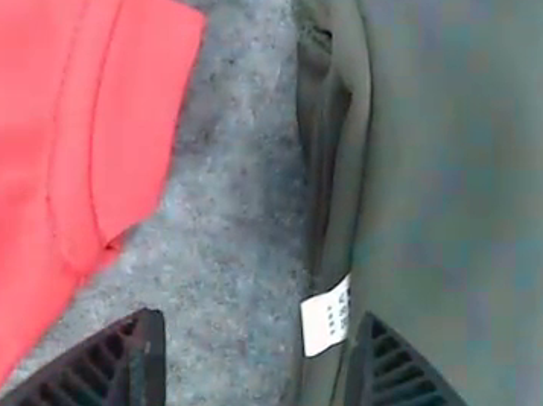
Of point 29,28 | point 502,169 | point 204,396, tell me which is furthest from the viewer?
point 204,396

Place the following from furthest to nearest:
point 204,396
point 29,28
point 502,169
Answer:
point 204,396 > point 502,169 > point 29,28

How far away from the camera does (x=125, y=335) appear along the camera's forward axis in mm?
121

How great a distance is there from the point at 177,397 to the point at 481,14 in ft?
0.394

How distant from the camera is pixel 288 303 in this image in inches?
7.27

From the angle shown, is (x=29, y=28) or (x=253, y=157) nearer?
(x=29, y=28)

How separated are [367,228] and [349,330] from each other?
24 mm

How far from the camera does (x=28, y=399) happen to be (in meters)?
0.098

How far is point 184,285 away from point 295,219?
3.4cm

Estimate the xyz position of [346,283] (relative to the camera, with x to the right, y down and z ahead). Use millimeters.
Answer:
(16, 18, 154)

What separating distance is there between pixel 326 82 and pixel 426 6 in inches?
1.03

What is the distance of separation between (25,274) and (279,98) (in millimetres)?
76

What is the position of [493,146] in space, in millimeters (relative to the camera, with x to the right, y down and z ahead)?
(50, -13, 160)

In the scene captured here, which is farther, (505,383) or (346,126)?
(505,383)

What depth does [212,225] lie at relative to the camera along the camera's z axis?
6.93 inches

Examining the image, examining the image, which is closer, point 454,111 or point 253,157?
point 454,111

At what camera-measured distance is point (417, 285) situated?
16.0cm

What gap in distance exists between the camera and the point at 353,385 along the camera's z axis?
0.120 meters

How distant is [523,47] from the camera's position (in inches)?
6.36

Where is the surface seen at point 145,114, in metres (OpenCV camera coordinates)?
(-0.027, -0.019, 0.147)

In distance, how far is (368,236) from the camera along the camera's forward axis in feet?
0.499

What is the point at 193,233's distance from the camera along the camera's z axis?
0.175 metres
